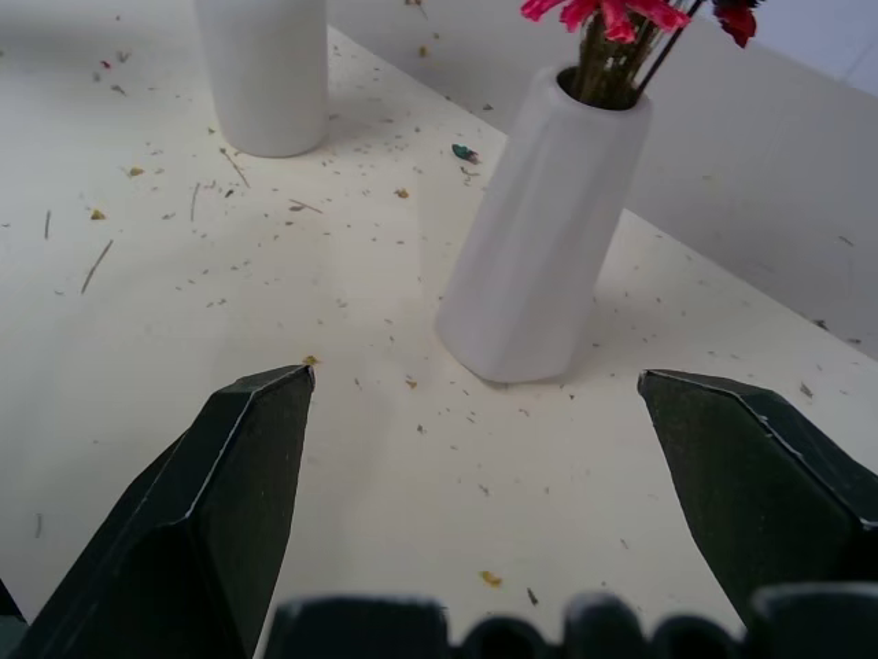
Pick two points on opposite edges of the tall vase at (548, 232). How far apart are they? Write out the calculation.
Actual span ≈ 5.5 cm
Opposite edges: (479, 208), (605, 252)
Span in pixels = √((605 − 479)² + (252 − 208)²) = 133 px
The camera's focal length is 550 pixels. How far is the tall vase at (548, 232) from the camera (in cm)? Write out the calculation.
Distance = focal length × actual span / span in pixels = 550 × 5.5 / 133 = 22.7 cm
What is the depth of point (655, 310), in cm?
32.9
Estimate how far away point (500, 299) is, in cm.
24.1
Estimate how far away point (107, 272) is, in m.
0.287
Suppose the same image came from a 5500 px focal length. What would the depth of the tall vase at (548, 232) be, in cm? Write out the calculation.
Distance = focal length × actual span / span in pixels = 5500 × 5.5 / 133 = 227.4 cm
